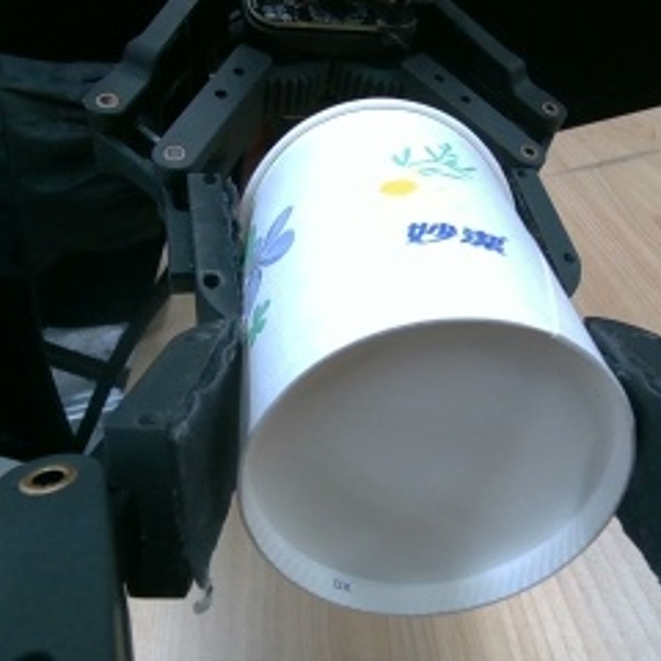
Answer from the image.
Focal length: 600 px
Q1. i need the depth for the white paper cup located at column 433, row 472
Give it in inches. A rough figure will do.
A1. 3 in

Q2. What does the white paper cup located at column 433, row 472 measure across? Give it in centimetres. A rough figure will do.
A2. 4 cm

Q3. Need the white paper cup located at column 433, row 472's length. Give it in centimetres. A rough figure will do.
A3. 9 cm

